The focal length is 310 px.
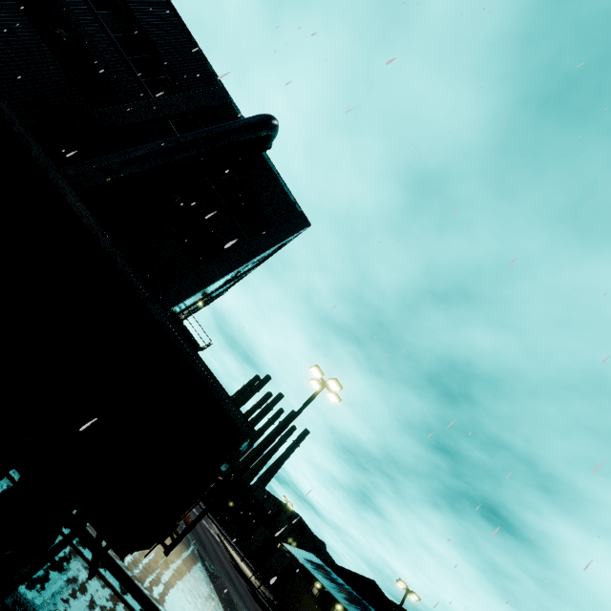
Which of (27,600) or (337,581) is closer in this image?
(27,600)

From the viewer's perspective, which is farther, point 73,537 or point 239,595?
point 239,595

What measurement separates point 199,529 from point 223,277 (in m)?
28.6

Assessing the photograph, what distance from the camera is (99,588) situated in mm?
6613

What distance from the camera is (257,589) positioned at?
111ft

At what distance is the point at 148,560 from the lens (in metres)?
9.56

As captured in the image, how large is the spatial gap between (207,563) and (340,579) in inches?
1260

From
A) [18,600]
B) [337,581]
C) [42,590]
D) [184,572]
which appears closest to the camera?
[18,600]

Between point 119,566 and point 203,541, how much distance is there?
2437 centimetres

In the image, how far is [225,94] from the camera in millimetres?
17000

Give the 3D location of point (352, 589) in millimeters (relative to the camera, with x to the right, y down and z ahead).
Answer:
(6279, 37740, 40594)

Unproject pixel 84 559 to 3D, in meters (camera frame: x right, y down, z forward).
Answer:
(-4.96, 5.71, 6.85)

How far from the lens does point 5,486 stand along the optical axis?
244 inches

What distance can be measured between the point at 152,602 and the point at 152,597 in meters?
0.18

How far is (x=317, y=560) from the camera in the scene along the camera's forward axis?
1815 inches

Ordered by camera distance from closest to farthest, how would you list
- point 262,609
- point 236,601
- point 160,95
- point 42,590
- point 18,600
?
point 18,600, point 42,590, point 160,95, point 236,601, point 262,609

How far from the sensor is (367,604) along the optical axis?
1481 inches

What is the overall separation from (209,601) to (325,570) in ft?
132

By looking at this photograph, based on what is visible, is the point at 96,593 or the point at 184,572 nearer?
the point at 96,593

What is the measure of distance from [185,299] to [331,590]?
42.0 meters

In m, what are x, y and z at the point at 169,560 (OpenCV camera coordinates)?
(-5.19, 9.74, 11.65)

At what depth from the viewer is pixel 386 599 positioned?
3738cm

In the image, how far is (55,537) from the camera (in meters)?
4.63
